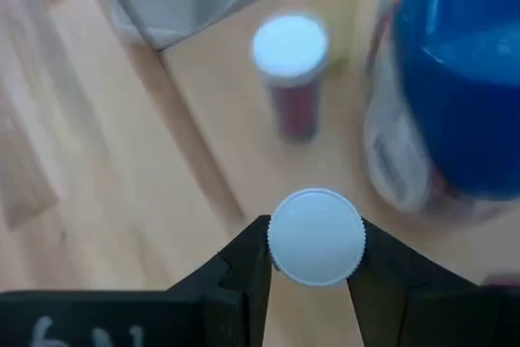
- Guess how far the large blue bottle seen at (484, 96) is from the lens.
A: 1.6 inches B: 2.7 inches
- B
- need width of the small white-capped bottle seen at (315, 236)
(Unit: inches)
- 1.0 inches
